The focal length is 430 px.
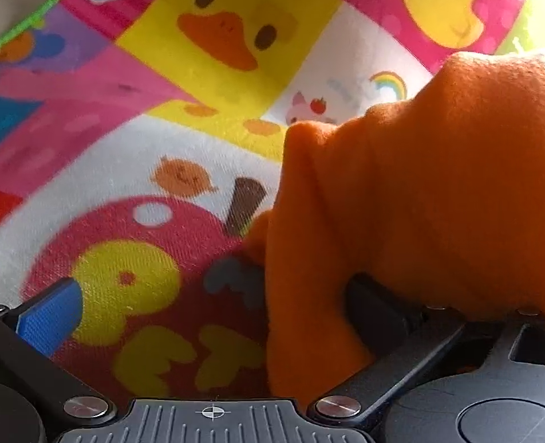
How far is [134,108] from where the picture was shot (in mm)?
270

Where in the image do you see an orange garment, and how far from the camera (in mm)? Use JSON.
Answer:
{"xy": [468, 214], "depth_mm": 107}

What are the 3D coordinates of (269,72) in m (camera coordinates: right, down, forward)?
(-0.001, -0.164, 0.471)

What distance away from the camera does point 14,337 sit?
8.1 centimetres

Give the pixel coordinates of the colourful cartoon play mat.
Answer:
(153, 76)

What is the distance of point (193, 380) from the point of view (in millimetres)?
151

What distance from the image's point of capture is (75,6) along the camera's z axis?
1.584ft

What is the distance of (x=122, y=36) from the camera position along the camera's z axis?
48.1cm

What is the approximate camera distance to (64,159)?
0.737 ft

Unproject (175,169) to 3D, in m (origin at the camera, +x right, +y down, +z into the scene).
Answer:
(-0.050, -0.027, 0.226)

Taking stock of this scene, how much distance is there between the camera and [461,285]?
11.1 cm

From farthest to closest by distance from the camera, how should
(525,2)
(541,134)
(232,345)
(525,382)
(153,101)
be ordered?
(525,2)
(153,101)
(232,345)
(541,134)
(525,382)

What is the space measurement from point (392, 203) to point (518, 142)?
0.041m

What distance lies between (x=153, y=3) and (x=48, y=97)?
0.246 meters

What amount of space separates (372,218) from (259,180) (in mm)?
109

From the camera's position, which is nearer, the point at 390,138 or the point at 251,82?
the point at 390,138

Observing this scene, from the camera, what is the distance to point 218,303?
17.6 centimetres

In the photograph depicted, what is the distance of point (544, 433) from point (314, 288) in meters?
0.088

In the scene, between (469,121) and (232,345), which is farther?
(232,345)
